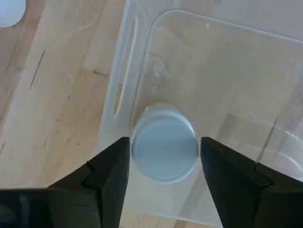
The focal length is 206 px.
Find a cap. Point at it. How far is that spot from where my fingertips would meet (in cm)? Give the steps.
Where the fingertips would meet: at (169, 149), depth ≈ 10.9 cm
Cap: at (164, 150), depth ≈ 9.2 cm
Forward = object depth - fingertip depth = 9.2 - 10.9 = -1.7 cm
Right of the fingertips ≈ -0.4 cm
Down from the fingertips ≈ -0.2 cm
Total distance = √(forward² + right² + down²) = √((-1.7)² + (-0.4)² + (-0.2)²) = 1.8 cm
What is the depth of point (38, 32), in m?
0.170
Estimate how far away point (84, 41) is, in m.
0.172
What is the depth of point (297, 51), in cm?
17.7
